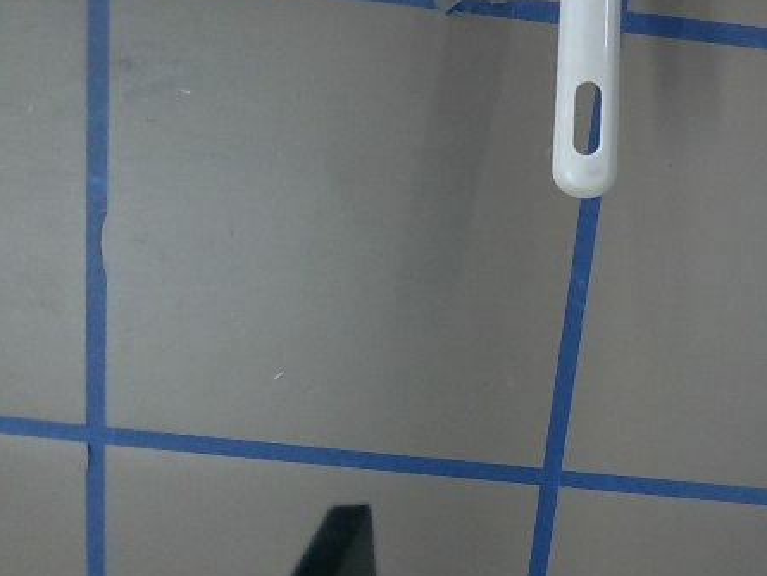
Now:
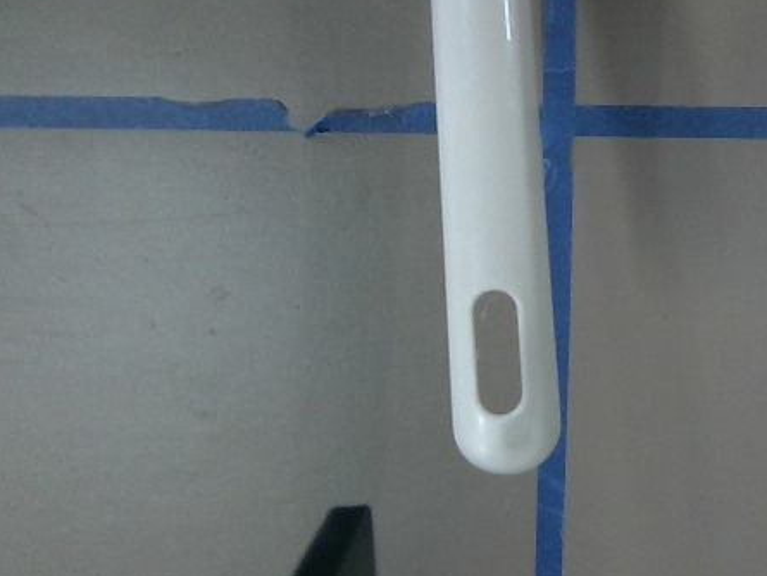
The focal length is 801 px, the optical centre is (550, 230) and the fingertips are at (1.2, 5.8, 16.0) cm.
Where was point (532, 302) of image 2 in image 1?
[610, 92]
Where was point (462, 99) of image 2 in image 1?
out of view
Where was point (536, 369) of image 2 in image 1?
[608, 133]
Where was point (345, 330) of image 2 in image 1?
[451, 152]
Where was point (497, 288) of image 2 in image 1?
[591, 81]
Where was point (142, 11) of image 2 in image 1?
out of view
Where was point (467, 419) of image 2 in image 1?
[564, 156]
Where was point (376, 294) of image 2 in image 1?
[477, 128]
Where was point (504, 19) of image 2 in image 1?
out of view
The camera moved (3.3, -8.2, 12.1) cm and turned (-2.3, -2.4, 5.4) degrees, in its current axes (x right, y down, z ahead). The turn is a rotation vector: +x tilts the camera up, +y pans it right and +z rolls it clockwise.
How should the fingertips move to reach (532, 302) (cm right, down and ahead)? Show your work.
Same point in image 1: (610, 92)
Lens distortion: small
Without the rotation = (610, 92) rotated by (2.3, 2.4, -5.4) degrees = (629, 51)
Disparity in y = 51 − 302 = -251 px
Pixels from centre = 51 − 230 = -179 px
Depth = (focal length × move down − pixels from centre × move ahead) ÷ disparity = (801 × (-8.2) − (-179) × 12.1) ÷ (-251) = (-6568.2 − (-2165.9)) ÷ (-251) = -4402.3 ÷ (-251) = 17.5 cm
Right of the camera = (x − centre x) × depth ÷ focal length = (532 − 550) × 17.5 ÷ 801 = -0.4 cm
Down from the camera = (y − centre y) × depth ÷ focal length = (302 − 230) × 17.5 ÷ 801 = 1.6 cm
Offset = (right, down, depth) − fingertips = (-0.4, 1.6, 17.5) − (1.2, 5.8, 16.0) = (-1.6, -4.2, 1.5) cm
Between the fingers? no
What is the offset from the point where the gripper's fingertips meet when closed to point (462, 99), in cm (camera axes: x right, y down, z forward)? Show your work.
Same point in image 1: out of view, so can't triangulate
Depth ≈ 17.5 cm
Right of the camera = (x − centre x) × depth ÷ focal length = (462 − 550) × 17.5 ÷ 801 = -1.9 cm
Down from the camera = (y − centre y) × depth ÷ focal length = (99 − 230) × 17.5 ÷ 801 = -2.9 cm
Offset = (right, down, depth) − fingertips = (-1.9, -2.9, 17.5) − (1.2, 5.8, 16.0) = (-3.1, -8.7, 1.5) cm
Between the fingers? no
